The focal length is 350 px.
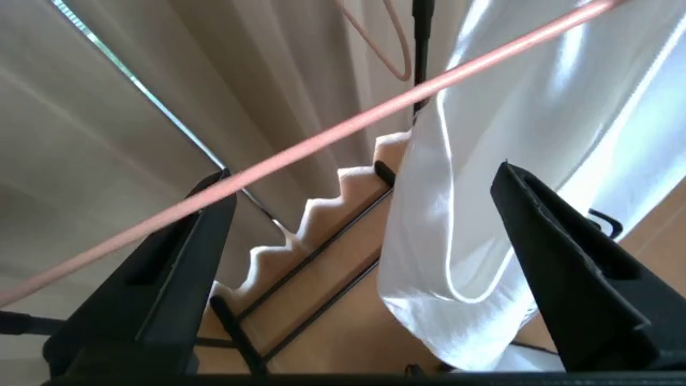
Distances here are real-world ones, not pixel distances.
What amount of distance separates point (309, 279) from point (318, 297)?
0.073m

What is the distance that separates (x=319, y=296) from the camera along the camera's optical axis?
1177 mm

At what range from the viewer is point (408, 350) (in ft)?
3.459

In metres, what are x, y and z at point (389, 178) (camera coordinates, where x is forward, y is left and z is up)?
(1.289, -0.181, 0.055)

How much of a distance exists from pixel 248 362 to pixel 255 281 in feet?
0.867

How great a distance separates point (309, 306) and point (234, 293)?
0.281 m

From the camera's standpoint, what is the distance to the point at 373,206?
1280mm

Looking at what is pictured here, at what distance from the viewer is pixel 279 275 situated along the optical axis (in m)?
1.236

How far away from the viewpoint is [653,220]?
3.573 feet

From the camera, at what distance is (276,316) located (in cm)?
117.3

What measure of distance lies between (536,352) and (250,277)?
90.1 centimetres

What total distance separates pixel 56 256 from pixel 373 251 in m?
0.861

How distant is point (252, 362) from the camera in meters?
1.109

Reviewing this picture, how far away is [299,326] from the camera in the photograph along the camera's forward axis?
44.76 inches

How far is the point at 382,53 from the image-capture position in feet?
2.674

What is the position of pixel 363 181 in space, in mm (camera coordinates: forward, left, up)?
(1331, -90, 45)

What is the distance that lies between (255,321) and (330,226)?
0.412 m

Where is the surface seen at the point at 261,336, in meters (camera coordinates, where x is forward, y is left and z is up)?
(1.153, 0.262, -0.472)
